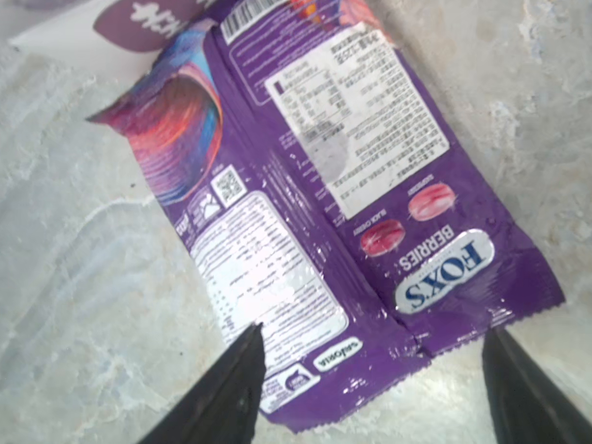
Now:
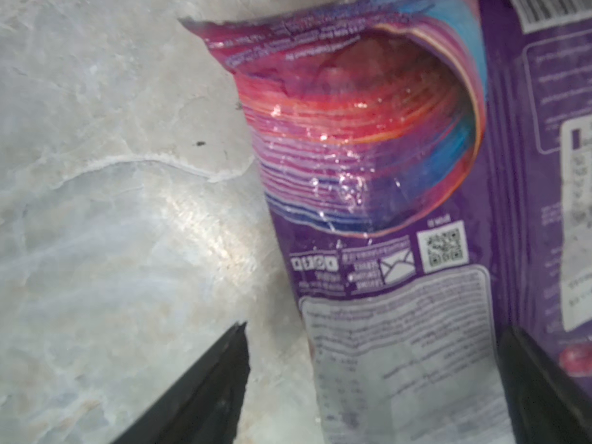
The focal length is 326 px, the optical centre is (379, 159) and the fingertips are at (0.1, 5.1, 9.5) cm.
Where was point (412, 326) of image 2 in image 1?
[233, 245]
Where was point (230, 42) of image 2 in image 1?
[118, 120]
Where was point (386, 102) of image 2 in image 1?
[170, 116]
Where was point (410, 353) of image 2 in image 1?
[241, 264]
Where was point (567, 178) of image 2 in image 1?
[286, 113]
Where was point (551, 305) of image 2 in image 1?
[327, 203]
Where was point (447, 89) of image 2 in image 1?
[196, 93]
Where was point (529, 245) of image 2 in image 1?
[283, 165]
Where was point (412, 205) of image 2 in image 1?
[202, 166]
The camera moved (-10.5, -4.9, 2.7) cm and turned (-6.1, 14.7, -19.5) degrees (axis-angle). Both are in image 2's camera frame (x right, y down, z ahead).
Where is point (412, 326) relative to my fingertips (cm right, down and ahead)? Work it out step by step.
In image 1: (233, 245)
Lens distortion: small
Corrected for the turn = (233, 245) rotated by (6.1, -14.7, 19.5) degrees = (102, 144)
Parallax in x = 102 − 412 = -310 px
Pixels from centre = 102 − 379 = -277 px
Depth = (focal length × move right − pixels from centre × move ahead) ÷ parallax = (326 × (-10.5) − (-277) × 2.7) ÷ (-310) = (-3423 − (-747.9)) ÷ (-310) = -2675.1 ÷ (-310) = 8.6 cm
Right of the camera ≈ 0.9 cm
Down from the camera ≈ 4.1 cm
From the fingertips = (right, down, depth) − fingertips = (0.9, 4.1, 8.6) − (0.1, 5.1, 9.5) = (0.8, -1.0, -0.9) cm
If I closed now, would that point be between the fingertips? maybe
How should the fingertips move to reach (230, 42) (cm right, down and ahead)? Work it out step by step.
In image 1: (118, 120)
Lens distortion: small
Corrected for the turn = (118, 120) rotated by (6.1, -14.7, 19.5) degrees = (-25, -66)
Parallax in x = -25 − 230 = -255 px
Pixels from centre = -25 − 379 = -404 px
Depth = (focal length × move right − pixels from centre × move ahead) ÷ parallax = (326 × (-10.5) − (-404) × 2.7) ÷ (-255) = (-3423 − (-1090.8)) ÷ (-255) = -2332.2 ÷ (-255) = 9.1 cm
Right of the camera ≈ -4.2 cm
Down from the camera ≈ -3.1 cm
From the fingertips = (right, down, depth) − fingertips = (-4.2, -3.1, 9.1) − (0.1, 5.1, 9.5) = (-4.3, -8.2, -0.4) cm
If I closed now, would that point be between the fingertips? no
